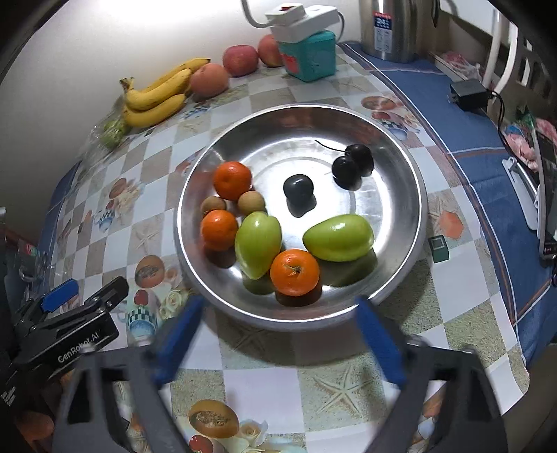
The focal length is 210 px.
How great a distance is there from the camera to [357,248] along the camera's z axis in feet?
0.50

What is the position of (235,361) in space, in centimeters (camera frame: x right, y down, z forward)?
(-3.6, 10.7, 16.2)

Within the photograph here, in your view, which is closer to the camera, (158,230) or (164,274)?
(164,274)

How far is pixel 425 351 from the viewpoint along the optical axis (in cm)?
6.1

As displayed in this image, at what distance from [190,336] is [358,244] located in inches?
5.01

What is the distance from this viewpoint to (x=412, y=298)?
14.9 cm

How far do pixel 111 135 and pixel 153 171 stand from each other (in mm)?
236

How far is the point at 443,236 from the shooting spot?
0.16m

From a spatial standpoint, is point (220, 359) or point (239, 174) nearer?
point (220, 359)

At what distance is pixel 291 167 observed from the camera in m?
0.22

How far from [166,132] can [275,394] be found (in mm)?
410

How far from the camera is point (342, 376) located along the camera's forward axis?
0.455 feet

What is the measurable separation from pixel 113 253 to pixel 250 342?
0.24 metres

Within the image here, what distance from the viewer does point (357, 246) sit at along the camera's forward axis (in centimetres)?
15.2

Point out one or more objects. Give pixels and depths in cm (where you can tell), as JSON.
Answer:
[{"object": "charger", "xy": [468, 94]}, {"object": "steel bowl", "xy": [411, 195], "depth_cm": 15.6}, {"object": "checked tabletop", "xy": [348, 387], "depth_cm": 13.3}, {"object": "bananas", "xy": [157, 94], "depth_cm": 29.2}]

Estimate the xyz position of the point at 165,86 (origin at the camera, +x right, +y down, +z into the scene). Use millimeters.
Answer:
(-213, -292, 288)

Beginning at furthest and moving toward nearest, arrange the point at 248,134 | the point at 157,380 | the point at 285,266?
the point at 248,134, the point at 285,266, the point at 157,380

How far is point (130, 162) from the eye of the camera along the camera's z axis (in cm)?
31.0
